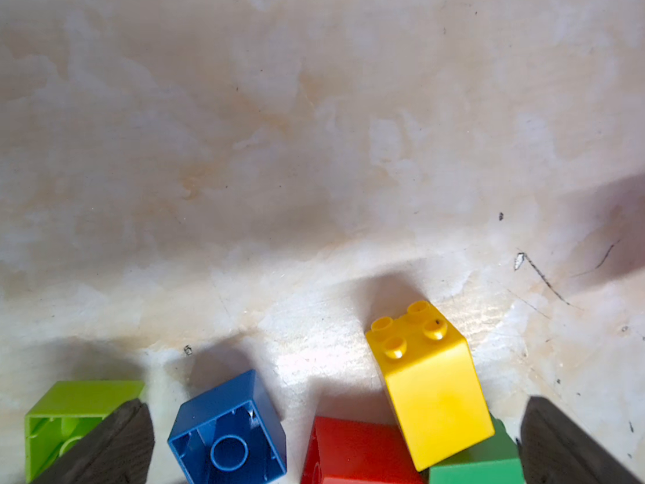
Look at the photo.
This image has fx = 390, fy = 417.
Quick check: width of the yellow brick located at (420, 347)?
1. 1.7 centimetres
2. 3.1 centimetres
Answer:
2.
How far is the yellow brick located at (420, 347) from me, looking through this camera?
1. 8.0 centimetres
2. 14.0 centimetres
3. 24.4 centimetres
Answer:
2.
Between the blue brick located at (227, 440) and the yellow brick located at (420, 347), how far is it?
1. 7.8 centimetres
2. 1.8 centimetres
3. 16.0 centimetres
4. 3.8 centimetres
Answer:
1.
